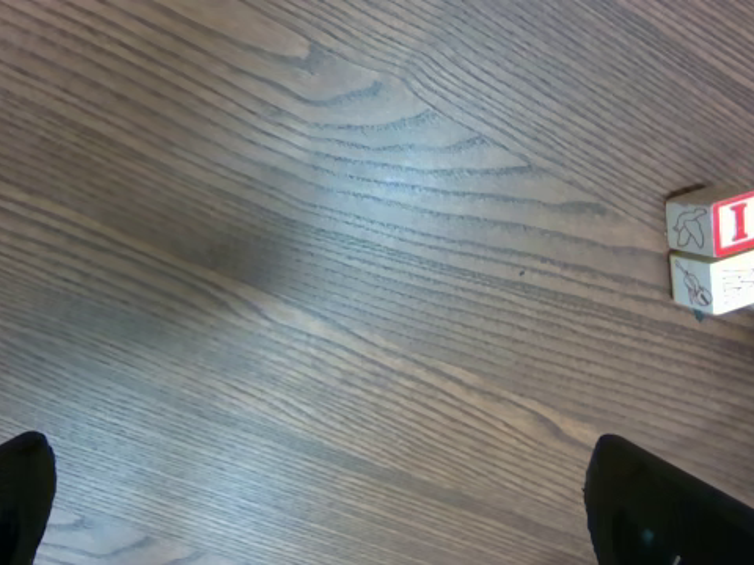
> am i left of the cream picture cube at <717, 283>
True or false?
True
> Quick one: depth of the cream picture cube at <717, 283> in inches? Tell me briefly.
Estimated at 10.8 inches.
